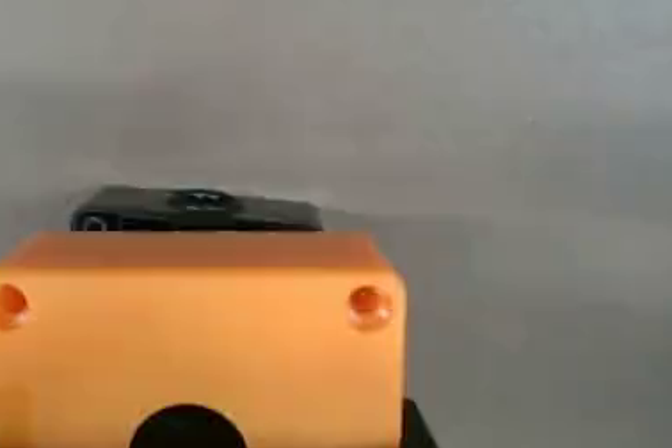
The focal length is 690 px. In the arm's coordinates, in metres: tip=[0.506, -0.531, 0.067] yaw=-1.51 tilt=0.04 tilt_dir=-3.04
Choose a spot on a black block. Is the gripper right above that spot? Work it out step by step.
Black block: pixel (196, 210)
Going straight down, the gripper lands at: (203, 414)
Gap right in the picture ~ -0.005 m
Gap up in the picture ~ 0.038 m
Picture right, in the arm's axes = (cos(yaw), sin(yaw)) = (cos(-1.51), sin(-1.51)) = (0.061, -0.998)
Picture up, in the arm's axes = (-sin(yaw), cos(yaw)) = (0.998, 0.061)
Move = gap right * picture right + gap up * picture up = -0.005 * (0.061, -0.998) + 0.038 * (0.998, 0.061) = (0.038, 0.007) m
Target = tip + move = (0.506, -0.531) + (0.038, 0.007) = (0.544, -0.524) m
Distance to move = sqrt(0.038**2 + 0.007**2) = 0.039 m
Lined up (within 0.02 m)? 0.039 >= 0.02, so no
